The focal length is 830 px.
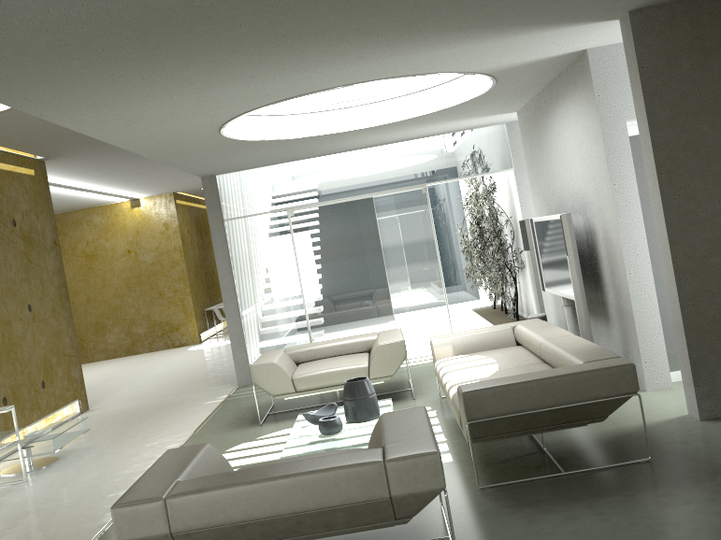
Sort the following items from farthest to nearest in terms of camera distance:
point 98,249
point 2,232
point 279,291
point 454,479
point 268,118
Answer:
point 98,249 → point 279,291 → point 2,232 → point 268,118 → point 454,479

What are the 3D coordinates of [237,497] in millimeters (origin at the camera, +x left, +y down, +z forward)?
(536, 994, 3640)

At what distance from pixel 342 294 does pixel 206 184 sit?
223cm

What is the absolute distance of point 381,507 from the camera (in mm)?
3688

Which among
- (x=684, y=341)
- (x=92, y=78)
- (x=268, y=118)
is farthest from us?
(x=268, y=118)

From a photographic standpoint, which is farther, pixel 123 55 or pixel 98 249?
pixel 98 249

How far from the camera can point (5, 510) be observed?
247 inches

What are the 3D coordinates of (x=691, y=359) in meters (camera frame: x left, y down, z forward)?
(-2.15, 0.58, 5.43)

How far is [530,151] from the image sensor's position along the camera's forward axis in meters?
9.18

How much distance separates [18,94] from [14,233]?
521 centimetres

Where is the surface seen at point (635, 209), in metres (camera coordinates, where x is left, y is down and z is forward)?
(-2.13, -0.47, 6.44)

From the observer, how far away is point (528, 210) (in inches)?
410

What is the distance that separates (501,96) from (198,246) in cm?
1237

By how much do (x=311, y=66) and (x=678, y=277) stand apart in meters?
2.74

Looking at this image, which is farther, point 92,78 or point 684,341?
point 684,341

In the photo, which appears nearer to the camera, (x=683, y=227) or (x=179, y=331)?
(x=683, y=227)

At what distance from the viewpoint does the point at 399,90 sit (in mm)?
8312

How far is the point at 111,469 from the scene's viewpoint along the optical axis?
7.04 meters

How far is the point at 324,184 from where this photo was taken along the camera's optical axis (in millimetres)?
10442

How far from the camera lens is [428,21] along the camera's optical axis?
15.5 feet

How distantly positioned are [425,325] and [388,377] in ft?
9.08

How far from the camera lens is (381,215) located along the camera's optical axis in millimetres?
10404

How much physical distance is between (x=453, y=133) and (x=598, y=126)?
13.2 ft
